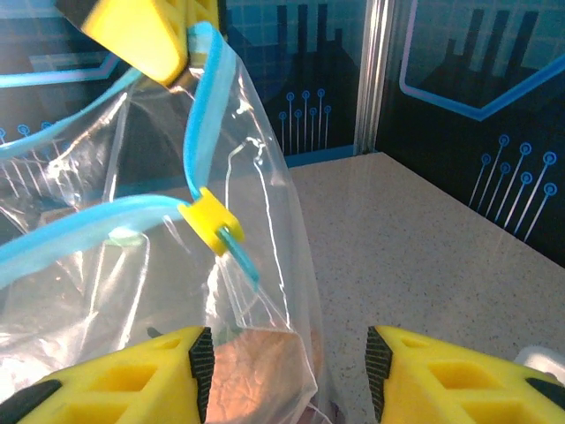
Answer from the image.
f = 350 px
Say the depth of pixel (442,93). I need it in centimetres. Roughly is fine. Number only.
62

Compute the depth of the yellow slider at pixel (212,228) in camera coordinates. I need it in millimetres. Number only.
80

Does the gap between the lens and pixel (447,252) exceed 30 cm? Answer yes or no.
yes

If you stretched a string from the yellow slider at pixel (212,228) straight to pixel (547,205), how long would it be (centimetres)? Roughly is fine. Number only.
56

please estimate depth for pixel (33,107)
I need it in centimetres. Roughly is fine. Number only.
59

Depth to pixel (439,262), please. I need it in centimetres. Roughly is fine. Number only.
48

